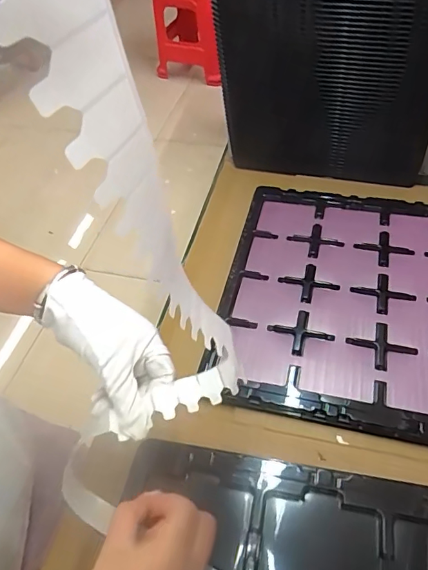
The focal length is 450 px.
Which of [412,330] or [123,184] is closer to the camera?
[123,184]

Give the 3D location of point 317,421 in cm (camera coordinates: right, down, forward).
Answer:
(12.4, 15.7, 55.0)

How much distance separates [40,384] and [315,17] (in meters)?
0.61

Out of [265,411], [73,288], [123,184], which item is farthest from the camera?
[265,411]

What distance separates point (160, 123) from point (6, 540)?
1942mm

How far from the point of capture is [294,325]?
616 millimetres

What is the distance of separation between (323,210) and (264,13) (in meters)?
0.32

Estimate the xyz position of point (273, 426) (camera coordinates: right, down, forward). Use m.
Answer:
(0.073, 0.162, 0.557)

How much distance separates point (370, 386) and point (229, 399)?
0.17 metres

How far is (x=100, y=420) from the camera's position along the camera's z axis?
40.1 cm

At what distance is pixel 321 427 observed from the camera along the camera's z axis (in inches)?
21.68

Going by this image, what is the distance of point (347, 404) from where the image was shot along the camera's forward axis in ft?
1.79

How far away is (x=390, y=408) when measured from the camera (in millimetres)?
533

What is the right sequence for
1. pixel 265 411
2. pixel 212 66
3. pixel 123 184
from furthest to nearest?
pixel 212 66 → pixel 265 411 → pixel 123 184

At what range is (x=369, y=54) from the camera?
0.62 m

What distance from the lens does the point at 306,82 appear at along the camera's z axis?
27.69 inches

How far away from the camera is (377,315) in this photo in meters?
0.61

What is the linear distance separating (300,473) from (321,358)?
0.19 m

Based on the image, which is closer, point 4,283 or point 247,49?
point 4,283

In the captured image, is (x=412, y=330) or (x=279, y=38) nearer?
(x=412, y=330)

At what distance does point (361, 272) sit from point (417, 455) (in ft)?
0.80

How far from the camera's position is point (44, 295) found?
40.6 centimetres

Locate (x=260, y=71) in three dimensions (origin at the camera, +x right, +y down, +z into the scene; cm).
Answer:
(7.9, -36.3, 72.2)
